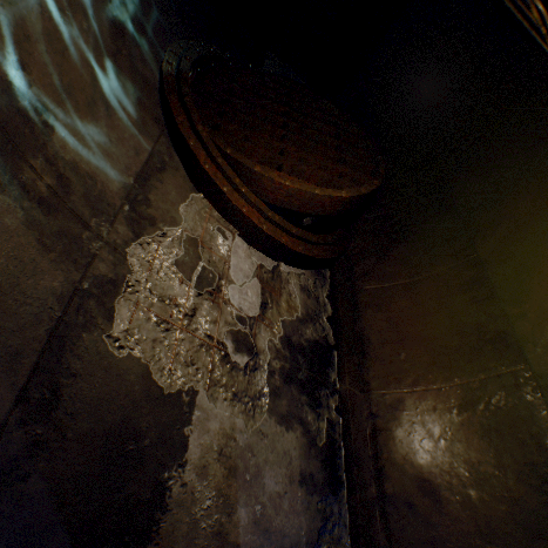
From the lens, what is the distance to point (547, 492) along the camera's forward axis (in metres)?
2.73

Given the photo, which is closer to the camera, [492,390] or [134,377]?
[134,377]

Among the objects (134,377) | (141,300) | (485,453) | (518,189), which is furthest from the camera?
(518,189)

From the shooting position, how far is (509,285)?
3.71 m

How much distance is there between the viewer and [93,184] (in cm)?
234

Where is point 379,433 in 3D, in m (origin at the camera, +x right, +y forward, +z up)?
(0.92, 3.44, -1.38)

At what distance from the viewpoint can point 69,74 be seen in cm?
225

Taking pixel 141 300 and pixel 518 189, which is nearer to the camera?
pixel 141 300

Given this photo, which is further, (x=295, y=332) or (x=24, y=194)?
(x=295, y=332)

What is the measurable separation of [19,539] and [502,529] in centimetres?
293

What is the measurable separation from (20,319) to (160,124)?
2.14m

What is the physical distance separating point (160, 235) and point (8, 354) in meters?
1.30

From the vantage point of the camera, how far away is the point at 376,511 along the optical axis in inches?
123

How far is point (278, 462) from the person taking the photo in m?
2.75

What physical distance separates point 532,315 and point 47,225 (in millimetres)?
3865

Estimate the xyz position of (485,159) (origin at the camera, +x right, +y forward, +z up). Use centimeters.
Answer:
(267, 469, 148)

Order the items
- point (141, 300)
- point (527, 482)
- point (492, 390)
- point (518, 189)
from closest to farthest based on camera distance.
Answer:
1. point (141, 300)
2. point (527, 482)
3. point (492, 390)
4. point (518, 189)

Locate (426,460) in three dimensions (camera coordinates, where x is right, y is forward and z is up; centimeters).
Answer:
(124, 322, -150)

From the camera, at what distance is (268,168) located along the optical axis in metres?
3.54

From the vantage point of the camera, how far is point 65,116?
2.18 m

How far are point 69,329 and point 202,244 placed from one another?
1.34 m

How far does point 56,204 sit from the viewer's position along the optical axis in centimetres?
205

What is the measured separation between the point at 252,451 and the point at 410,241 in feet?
10.4
